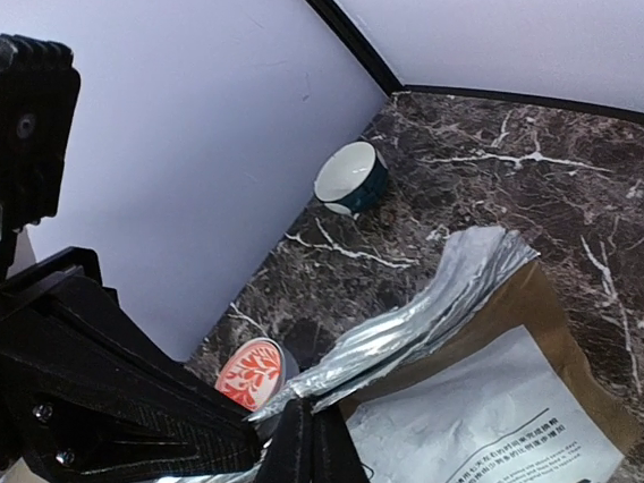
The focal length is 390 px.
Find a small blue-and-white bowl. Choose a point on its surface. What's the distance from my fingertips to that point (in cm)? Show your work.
Where the fingertips would meet: pixel (312, 414), depth: about 9.4 cm
Small blue-and-white bowl: pixel (352, 181), depth: about 54.2 cm
Forward = object depth - fingertip depth = 54.2 - 9.4 = 44.8 cm
Right of the fingertips: about 5.7 cm
Down from the fingertips: about -10.1 cm
Distance = sqrt(forward^2 + right^2 + down^2) = sqrt(44.8^2 + 5.7^2 + (-10.1)^2) = 46.3 cm
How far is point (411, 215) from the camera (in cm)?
51.7
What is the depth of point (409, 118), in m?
0.641
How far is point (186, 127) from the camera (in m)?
0.606
